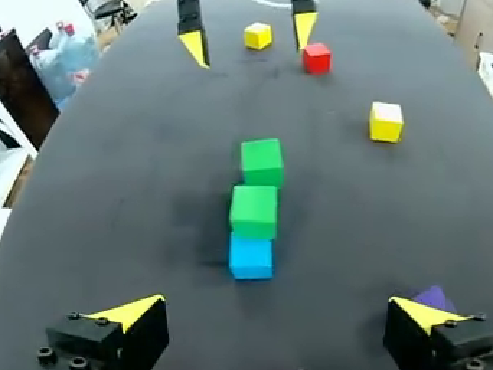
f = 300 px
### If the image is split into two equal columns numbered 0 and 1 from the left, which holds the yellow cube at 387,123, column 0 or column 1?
column 1

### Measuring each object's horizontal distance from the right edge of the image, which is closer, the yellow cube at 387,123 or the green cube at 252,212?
the yellow cube

